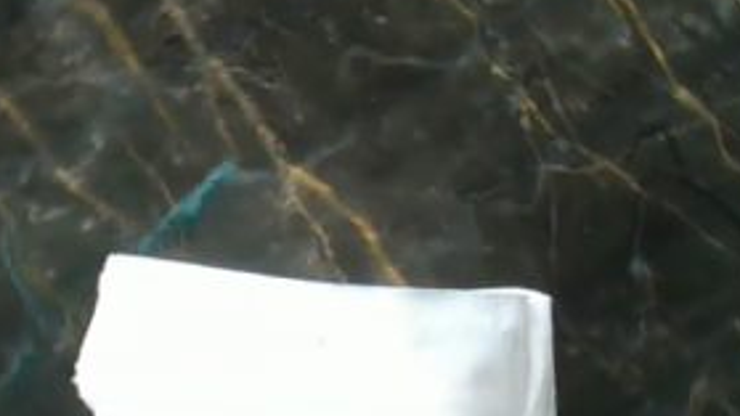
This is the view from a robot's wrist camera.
The surface at [661, 210] sits 350 millimeters from the camera.
Straight-line distance, the surface at [33, 86] to the surface at [401, 27]: 108 millimeters.
The surface at [645, 102] is at a depth of 346 millimeters.
Measured from the camera, the surface at [33, 86] is 345 millimeters away.
Along the camera's viewing axis, the surface at [401, 27] is 344 millimeters out.
The range from the camera to the surface at [664, 364] is 355 millimeters.
In camera coordinates, the surface at [38, 255] has a depth of 351 millimeters.
